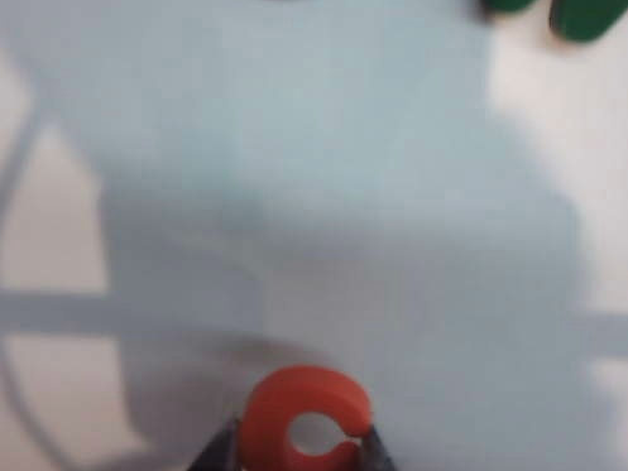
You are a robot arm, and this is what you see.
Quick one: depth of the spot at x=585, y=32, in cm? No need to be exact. Close to 9 centimeters.
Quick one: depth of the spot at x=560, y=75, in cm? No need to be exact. Close to 10 centimeters.
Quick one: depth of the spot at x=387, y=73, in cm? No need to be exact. Close to 10 centimeters.
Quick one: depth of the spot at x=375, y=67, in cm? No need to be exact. Close to 10 centimeters.
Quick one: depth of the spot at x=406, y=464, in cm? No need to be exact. Close to 13 centimeters.
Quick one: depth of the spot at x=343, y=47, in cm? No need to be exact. Close to 10 centimeters.
